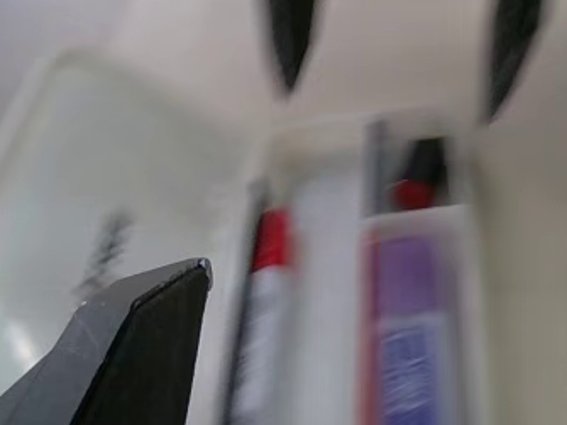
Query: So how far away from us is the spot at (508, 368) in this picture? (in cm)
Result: 21.3 cm
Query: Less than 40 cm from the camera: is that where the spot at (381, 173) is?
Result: yes
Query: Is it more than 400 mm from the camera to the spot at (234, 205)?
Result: no
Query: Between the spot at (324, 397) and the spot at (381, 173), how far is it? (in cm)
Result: 10.2 cm
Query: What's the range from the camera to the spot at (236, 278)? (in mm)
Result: 260 mm
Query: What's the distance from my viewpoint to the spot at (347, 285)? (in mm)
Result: 254 mm
